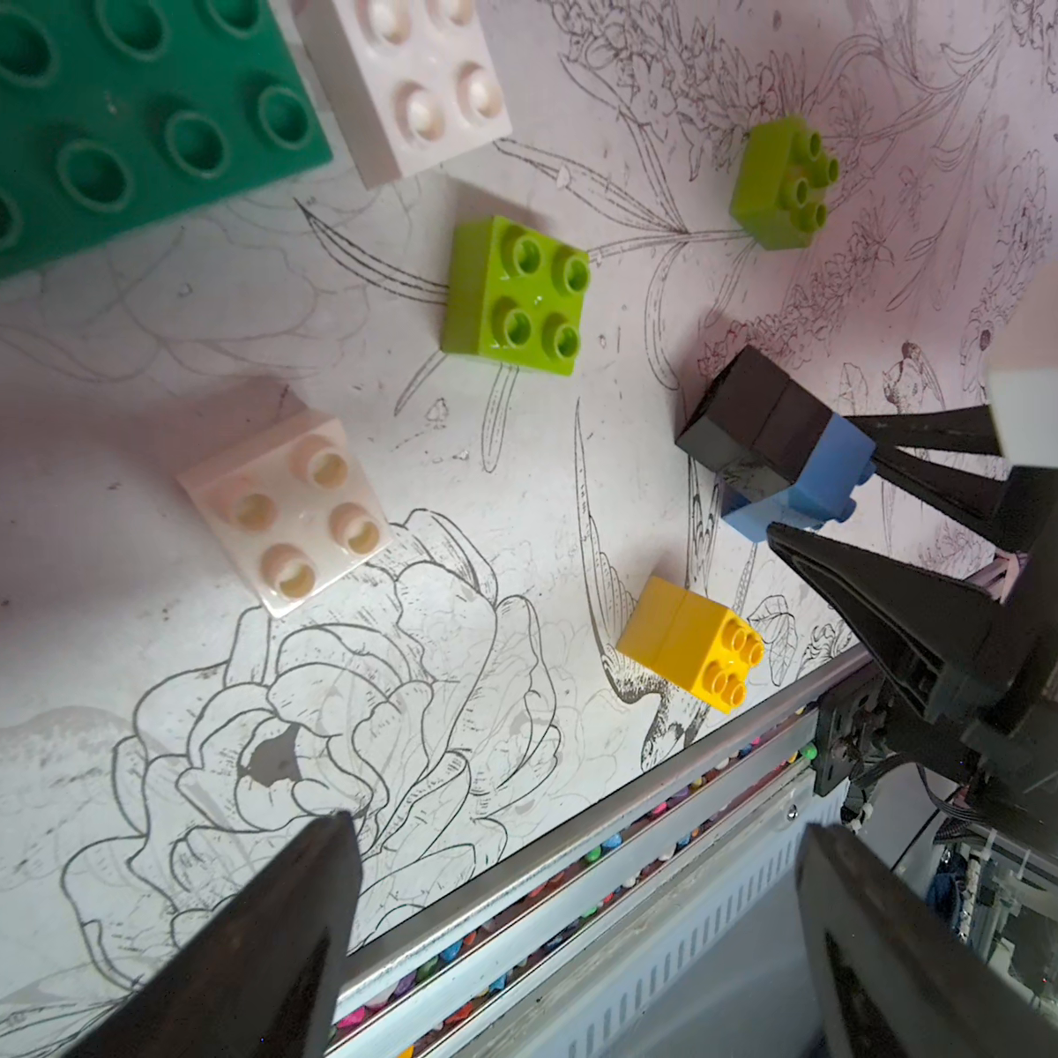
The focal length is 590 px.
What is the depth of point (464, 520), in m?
0.178
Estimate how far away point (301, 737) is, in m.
0.159
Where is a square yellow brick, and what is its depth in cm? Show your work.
Pixel: (690, 641)
Edges: (633, 614), (749, 672)
Apparent span = sqrt((749 - 633)^2 + (672 - 614)^2) = 130 px
True span: about 4.8 cm
Distance from the camera = focal length * true span / apparent span = 590 * 4.8 / 130 = 21.8 cm
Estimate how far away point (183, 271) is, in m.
0.121
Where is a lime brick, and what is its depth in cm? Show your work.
Pixel: (519, 277)
Edges: (449, 284), (583, 302)
Apparent span = sqrt((583 - 449)^2 + (302 - 284)^2) = 135 px
True span: about 3.6 cm
Distance from the camera = focal length * true span / apparent span = 590 * 3.6 / 135 = 15.7 cm
